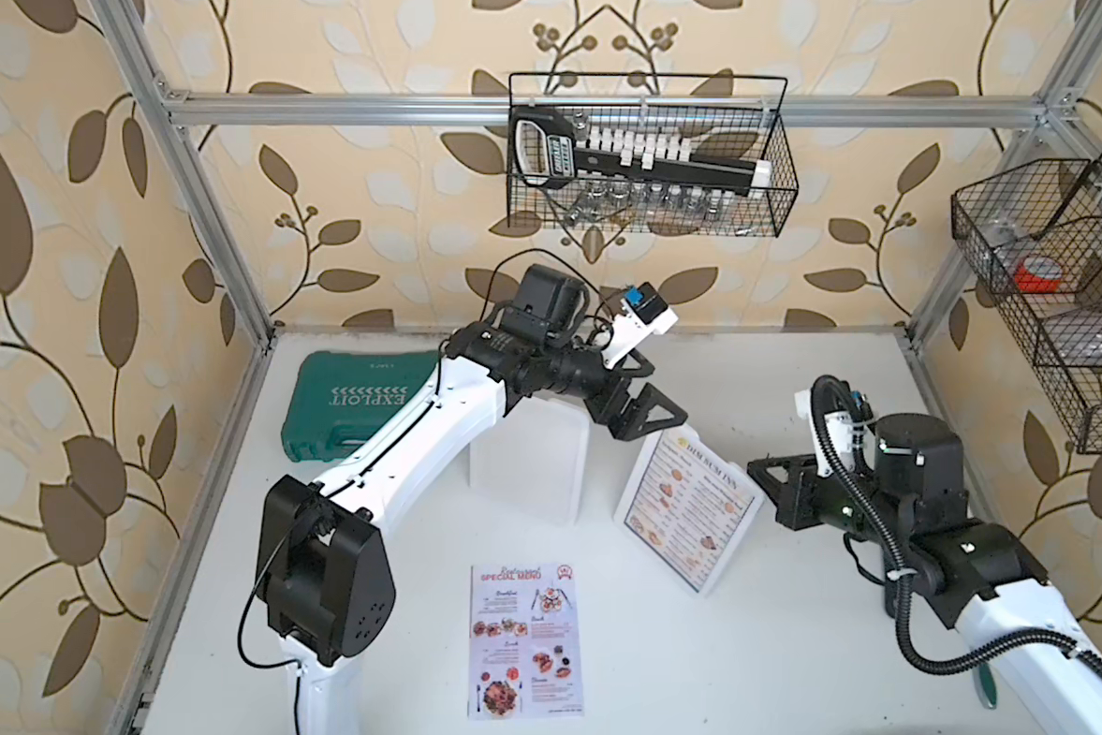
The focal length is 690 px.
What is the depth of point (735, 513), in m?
0.811
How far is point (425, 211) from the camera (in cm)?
106.5
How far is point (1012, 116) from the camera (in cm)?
92.2
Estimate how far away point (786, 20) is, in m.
0.857
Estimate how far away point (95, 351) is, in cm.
83.7
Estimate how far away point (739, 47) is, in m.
0.879
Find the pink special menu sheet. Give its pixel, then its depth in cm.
(525, 643), 88.1 cm
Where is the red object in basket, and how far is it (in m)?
(1035, 273), 0.819 m
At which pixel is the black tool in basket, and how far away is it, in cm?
(547, 145), 86.1 cm
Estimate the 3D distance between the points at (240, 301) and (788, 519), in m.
0.977
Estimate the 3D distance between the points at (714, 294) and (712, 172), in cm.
38.9
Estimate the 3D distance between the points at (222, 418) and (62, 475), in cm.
38.6
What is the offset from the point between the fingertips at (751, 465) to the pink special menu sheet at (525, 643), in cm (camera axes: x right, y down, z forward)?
-25.7, 23.7, 10.6
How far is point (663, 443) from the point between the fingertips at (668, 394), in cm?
9.0
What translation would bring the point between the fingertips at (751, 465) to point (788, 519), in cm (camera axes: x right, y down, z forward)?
0.7, 4.3, -10.1
